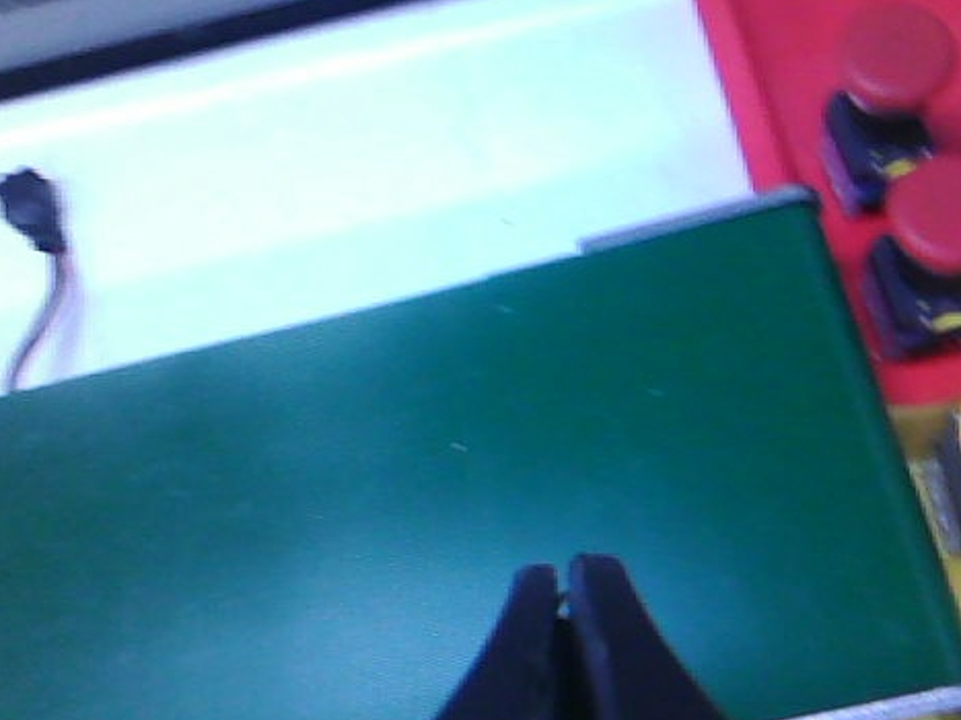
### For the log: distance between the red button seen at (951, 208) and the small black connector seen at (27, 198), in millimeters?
367 mm

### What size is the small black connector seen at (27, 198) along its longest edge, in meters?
0.037 m

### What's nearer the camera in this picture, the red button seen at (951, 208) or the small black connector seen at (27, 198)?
the red button

